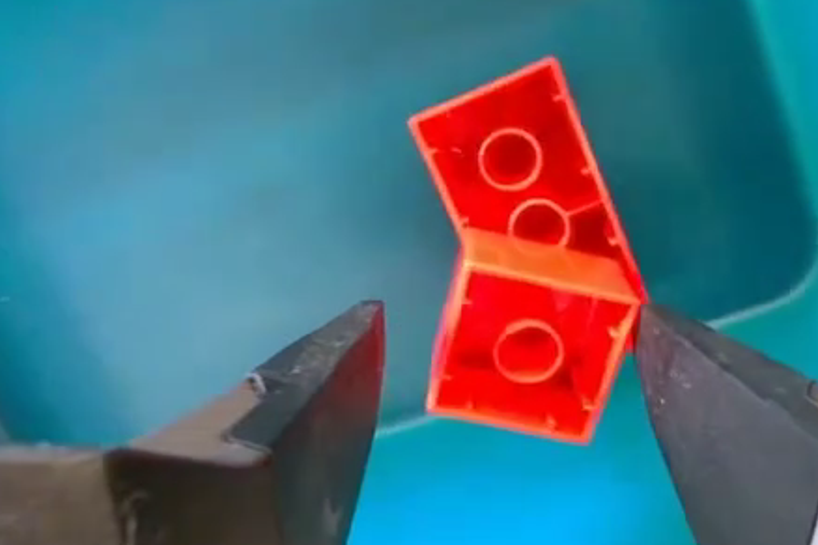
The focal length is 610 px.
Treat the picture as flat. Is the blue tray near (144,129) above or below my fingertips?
The blue tray near (144,129) appears above the fingertips in the picture.

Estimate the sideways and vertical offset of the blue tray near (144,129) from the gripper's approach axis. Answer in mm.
It's 93 millimeters to the left and 26 millimeters up.

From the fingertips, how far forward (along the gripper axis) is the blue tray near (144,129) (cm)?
Roughly 5.8 centimeters.

